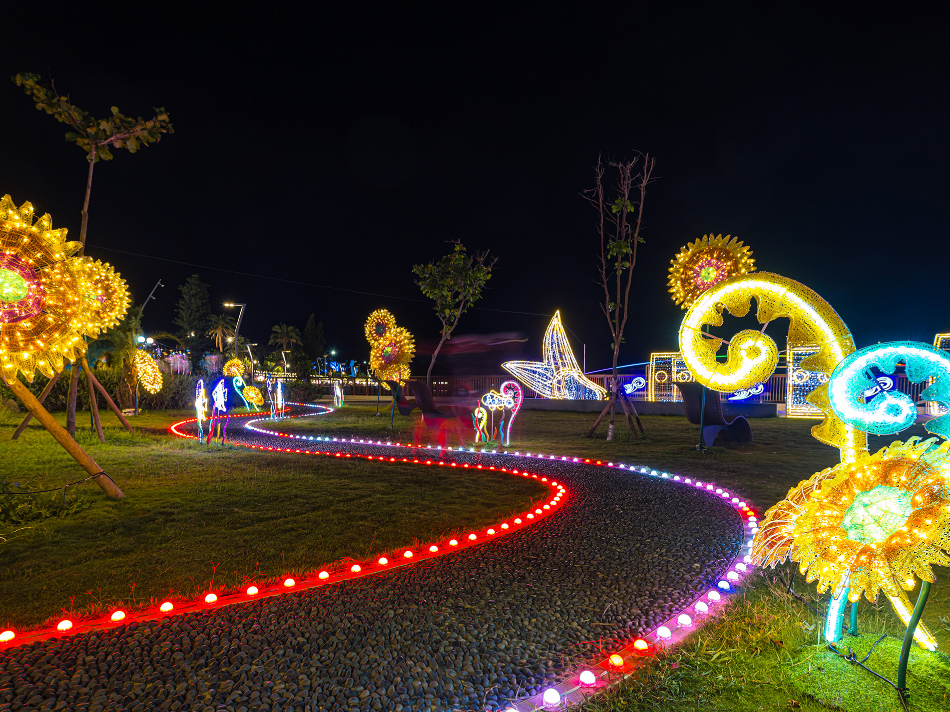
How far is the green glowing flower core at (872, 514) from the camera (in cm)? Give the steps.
Endpoints: (845, 511), (912, 511)
Actual size ~ 24.7 cm
Apparent size = 912 - 845 = 67 px
Focal length ~ 520 px
Depth = focal length * actual size / apparent size = 520 * 24.7 / 67 = 191.7 cm
